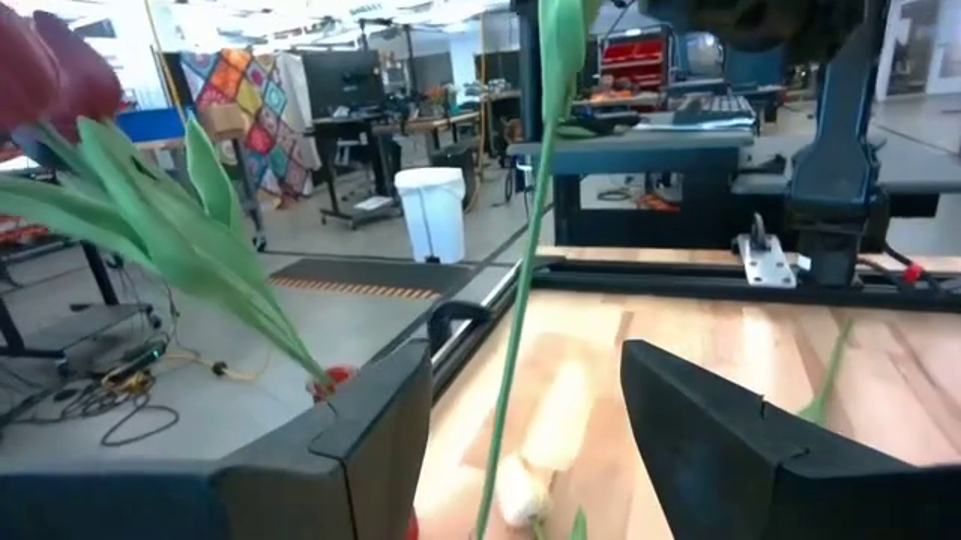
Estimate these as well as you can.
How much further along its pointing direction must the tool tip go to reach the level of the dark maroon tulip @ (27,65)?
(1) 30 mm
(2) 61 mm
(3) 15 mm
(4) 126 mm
2
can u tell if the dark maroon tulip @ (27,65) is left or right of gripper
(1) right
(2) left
2
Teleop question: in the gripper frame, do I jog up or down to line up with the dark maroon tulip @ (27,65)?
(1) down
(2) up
2
